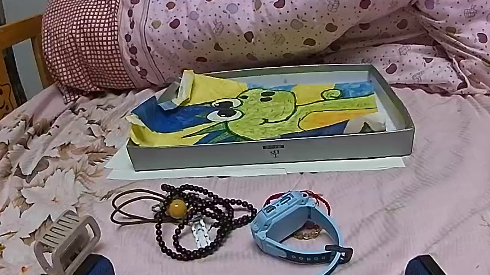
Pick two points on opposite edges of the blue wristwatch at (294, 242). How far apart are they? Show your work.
True size ≈ 5.5 cm
Endpoints: (274, 256), (331, 219)
Apparent size = √((331 - 274)² + (256 - 219)²) = 68 px
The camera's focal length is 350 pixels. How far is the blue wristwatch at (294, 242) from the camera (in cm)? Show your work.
Depth = focal length · true size / apparent size = 350 · 5.5 / 68 = 28.3 cm
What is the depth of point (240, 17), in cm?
53.3
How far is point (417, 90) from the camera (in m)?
0.526
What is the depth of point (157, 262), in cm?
28.4
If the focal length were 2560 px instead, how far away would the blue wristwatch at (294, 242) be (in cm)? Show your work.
Depth = focal length · true size / apparent size = 2560 · 5.5 / 68 = 207.1 cm
